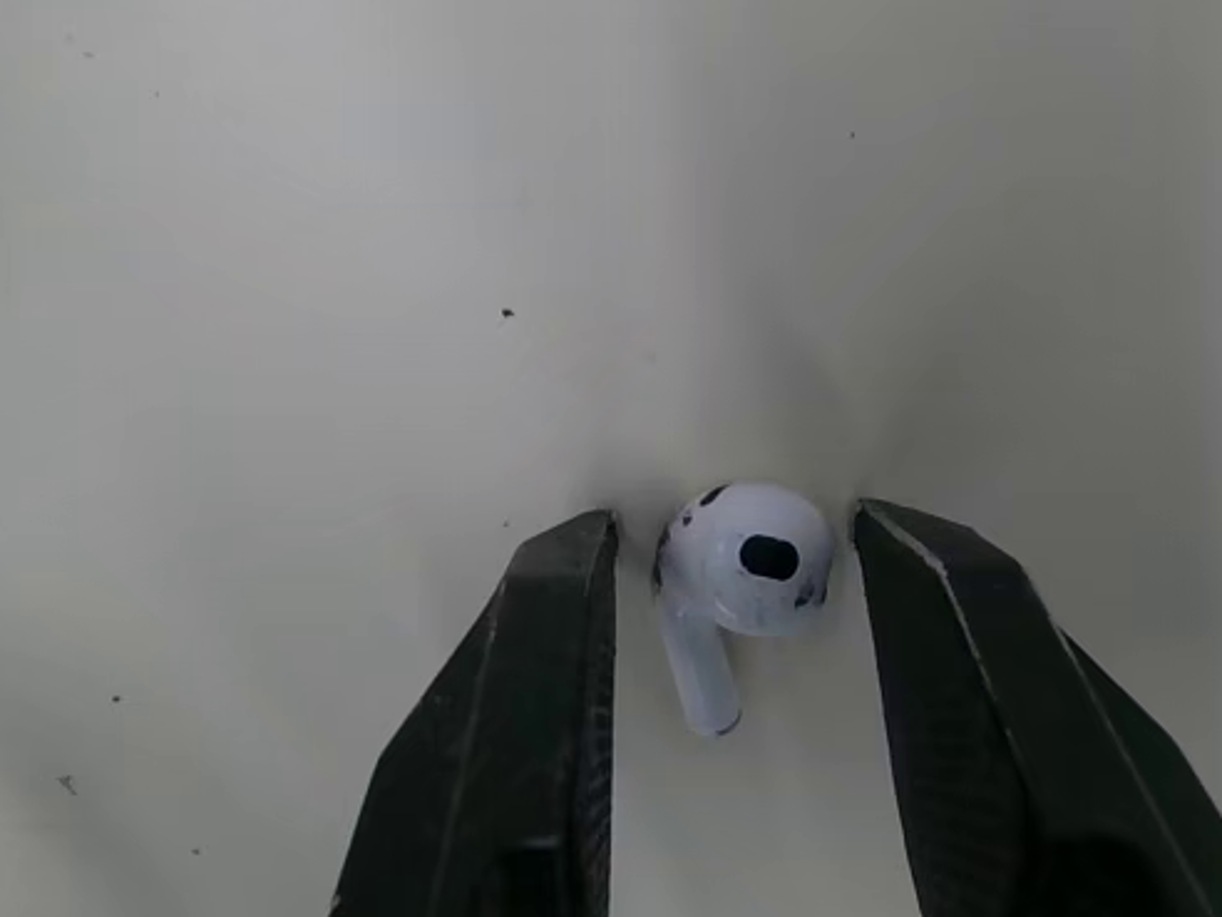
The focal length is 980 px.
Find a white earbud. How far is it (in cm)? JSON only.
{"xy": [746, 555], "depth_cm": 10.2}
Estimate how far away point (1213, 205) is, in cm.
9.5
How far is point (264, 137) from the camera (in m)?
0.090
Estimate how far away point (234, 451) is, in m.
0.102
